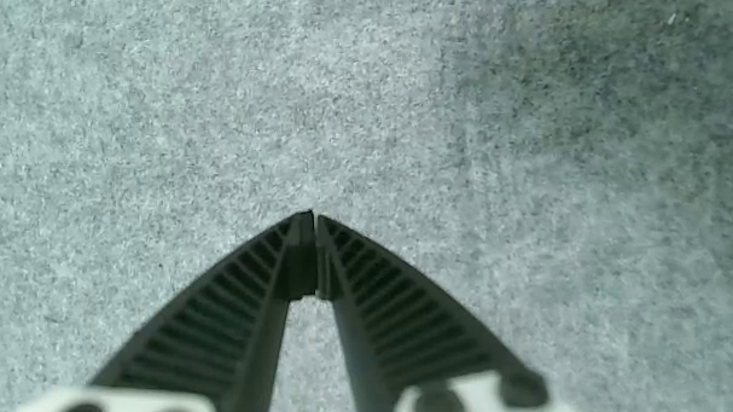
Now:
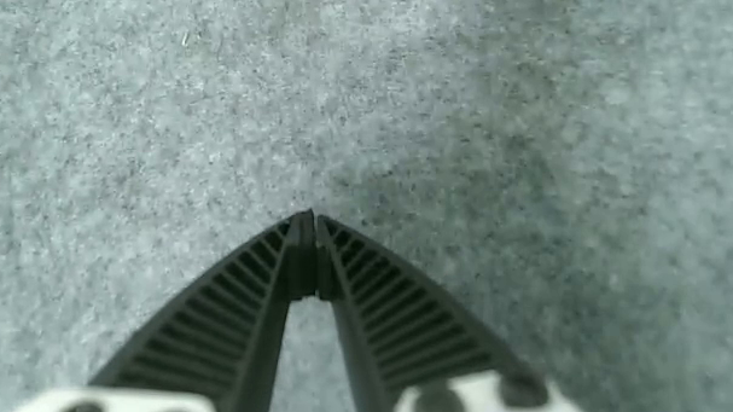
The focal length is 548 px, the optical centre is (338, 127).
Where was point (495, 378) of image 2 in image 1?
on the gripper
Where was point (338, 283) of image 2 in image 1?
on the gripper
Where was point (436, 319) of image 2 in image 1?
on the gripper
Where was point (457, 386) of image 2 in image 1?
on the gripper
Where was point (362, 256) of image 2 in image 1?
on the gripper
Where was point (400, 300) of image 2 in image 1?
on the gripper
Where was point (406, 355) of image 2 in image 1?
on the gripper
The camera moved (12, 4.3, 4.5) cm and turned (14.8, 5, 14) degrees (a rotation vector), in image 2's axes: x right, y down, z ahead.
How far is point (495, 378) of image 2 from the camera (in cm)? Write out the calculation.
In image 1: it moves with the camera, so can't triangulate
Estimated depth ≈ 7.8 cm
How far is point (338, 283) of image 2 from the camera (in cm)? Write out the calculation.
In image 1: it moves with the camera, so can't triangulate
Estimated depth ≈ 10.8 cm
